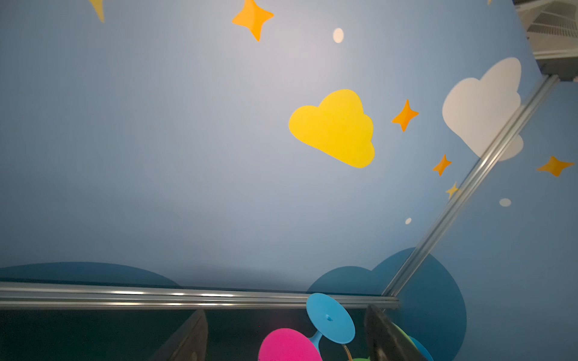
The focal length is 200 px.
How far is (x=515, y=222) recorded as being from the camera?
2.009 feet

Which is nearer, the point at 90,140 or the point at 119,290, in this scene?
the point at 90,140

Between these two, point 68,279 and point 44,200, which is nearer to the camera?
point 44,200

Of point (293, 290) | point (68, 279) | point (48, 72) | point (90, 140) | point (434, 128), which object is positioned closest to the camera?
point (48, 72)

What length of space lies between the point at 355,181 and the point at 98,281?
0.635 meters

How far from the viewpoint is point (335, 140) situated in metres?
0.467

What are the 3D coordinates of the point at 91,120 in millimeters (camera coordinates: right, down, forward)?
(-301, -117, 318)

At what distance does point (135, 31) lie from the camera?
0.290m

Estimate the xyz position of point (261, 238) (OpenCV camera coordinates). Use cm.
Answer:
(-6.1, 9.3, 53.0)

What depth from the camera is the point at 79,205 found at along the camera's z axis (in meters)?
0.364

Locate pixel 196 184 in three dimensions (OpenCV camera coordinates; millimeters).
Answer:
(-180, -30, 412)

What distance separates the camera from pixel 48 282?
0.403 m

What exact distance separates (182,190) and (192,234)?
103 mm

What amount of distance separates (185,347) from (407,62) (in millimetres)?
573

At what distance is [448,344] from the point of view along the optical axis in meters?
0.688

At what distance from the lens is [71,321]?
0.403 m

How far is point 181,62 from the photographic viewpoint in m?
0.319

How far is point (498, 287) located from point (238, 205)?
2.648ft

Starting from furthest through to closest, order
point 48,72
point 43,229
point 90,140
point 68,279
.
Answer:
point 68,279 > point 43,229 > point 90,140 > point 48,72

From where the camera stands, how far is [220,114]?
14.49 inches

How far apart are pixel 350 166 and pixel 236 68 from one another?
0.329m

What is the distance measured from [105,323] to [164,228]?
0.219 metres
